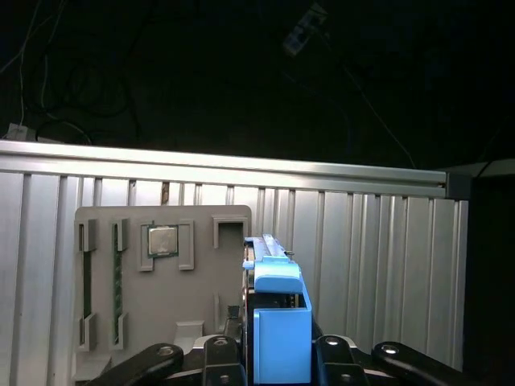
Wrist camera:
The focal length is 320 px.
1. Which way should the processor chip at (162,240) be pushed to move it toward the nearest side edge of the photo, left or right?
left
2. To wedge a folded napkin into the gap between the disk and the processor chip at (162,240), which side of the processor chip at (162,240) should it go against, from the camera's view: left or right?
right
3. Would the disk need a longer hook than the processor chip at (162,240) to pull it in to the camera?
no
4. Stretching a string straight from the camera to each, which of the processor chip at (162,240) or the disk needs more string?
the processor chip
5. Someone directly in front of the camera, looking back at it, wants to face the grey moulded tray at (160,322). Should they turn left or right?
right
